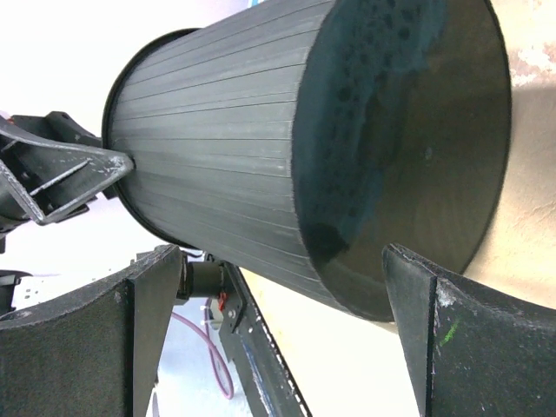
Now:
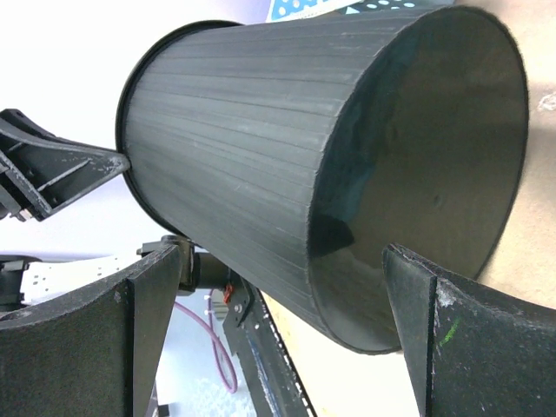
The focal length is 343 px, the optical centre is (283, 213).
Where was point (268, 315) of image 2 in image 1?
[260, 317]
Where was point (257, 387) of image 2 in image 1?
[253, 389]
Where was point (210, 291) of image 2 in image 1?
[205, 301]
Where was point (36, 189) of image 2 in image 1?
[29, 193]
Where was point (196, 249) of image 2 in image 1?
[189, 259]
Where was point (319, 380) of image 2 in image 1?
[310, 374]
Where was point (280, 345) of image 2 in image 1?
[272, 345]
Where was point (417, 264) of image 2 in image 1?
on the gripper
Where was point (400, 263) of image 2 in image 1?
on the gripper
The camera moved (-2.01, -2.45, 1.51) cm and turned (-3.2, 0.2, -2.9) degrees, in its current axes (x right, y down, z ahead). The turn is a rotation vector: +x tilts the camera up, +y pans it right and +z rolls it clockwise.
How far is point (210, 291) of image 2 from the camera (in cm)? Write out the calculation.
Match in image 1: (205, 301)
Lens distortion: small
Corrected for the turn = (205, 301) rotated by (3.2, -0.2, 2.9) degrees = (201, 277)
Parallax in y = 277 - 291 = -14 px
Pixels from centre = 277 - 213 = 64 px
Depth = (focal length * move down - pixels from centre * move ahead) / parallax = (343 * (-2.45) - 64 * 1.51) / (-14) = (-840.35 - 96.64) / (-14) = -936.99 / (-14) = 66.9 cm
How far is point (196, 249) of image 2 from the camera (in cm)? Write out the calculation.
Match in image 1: (189, 259)
Lens distortion: small
Corrected for the turn = (189, 259) rotated by (3.2, -0.2, 2.9) degrees = (187, 235)
Parallax in y = 235 - 249 = -14 px
Pixels from centre = 235 - 213 = 22 px
Depth = (focal length * move down - pixels from centre * move ahead) / parallax = (343 * (-2.45) - 22 * 1.51) / (-14) = (-840.35 - 33.22) / (-14) = -873.57 / (-14) = 62.4 cm
